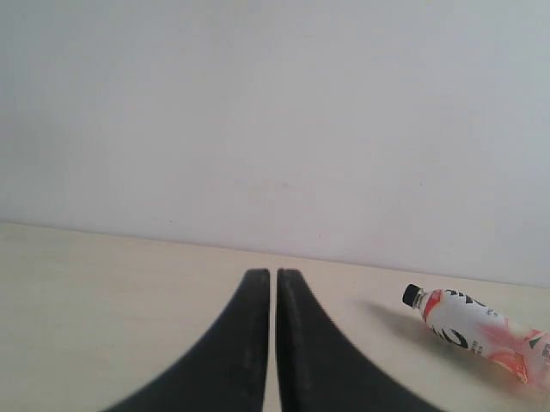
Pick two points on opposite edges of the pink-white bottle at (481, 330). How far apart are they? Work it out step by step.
Physical span ≈ 5.9 cm
Edges: (472, 351), (491, 309)
Span in the image = √((491 − 472)² + (351 − 309)²) = 46 px
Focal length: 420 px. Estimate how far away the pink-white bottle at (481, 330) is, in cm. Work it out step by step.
Distance from the camera = focal length × physical span ÷ span in the image = 420 × 5.9 ÷ 46 = 53.9 cm
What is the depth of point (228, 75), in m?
0.61
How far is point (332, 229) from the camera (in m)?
0.73
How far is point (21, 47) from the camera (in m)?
0.57
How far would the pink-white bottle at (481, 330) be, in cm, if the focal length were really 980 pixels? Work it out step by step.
Distance from the camera = focal length × physical span ÷ span in the image = 980 × 5.9 ÷ 46 = 125.7 cm
